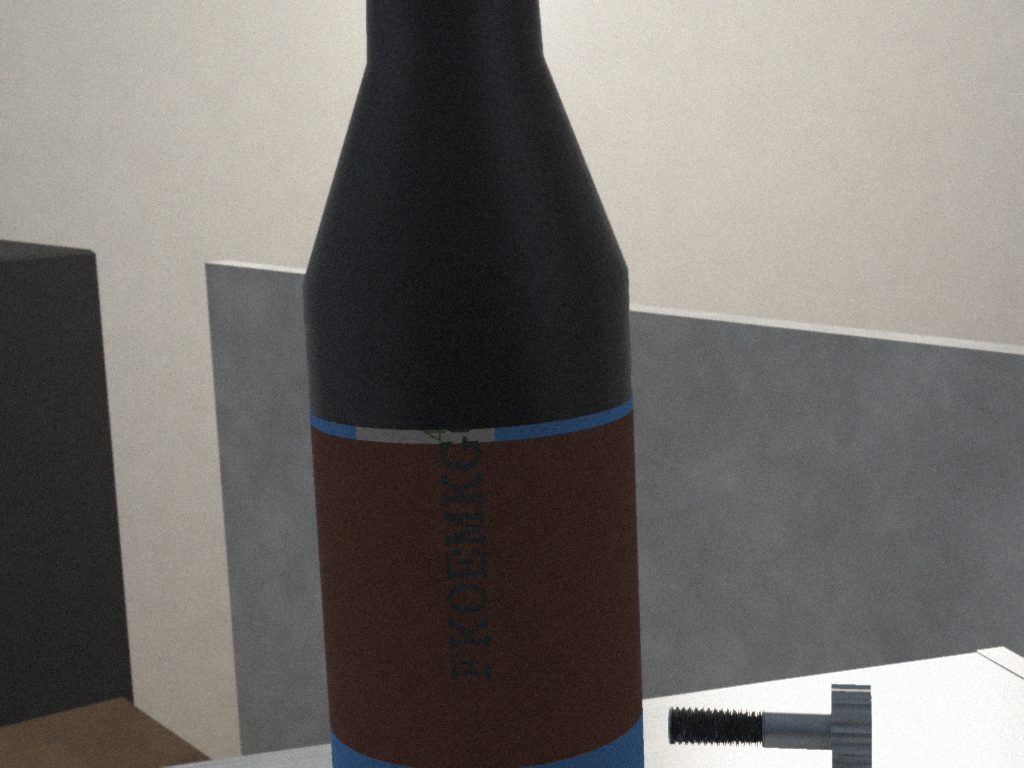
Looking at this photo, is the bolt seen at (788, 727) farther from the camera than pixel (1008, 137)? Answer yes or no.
No.
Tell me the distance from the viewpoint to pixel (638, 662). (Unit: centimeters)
30
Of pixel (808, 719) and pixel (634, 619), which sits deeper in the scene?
pixel (808, 719)
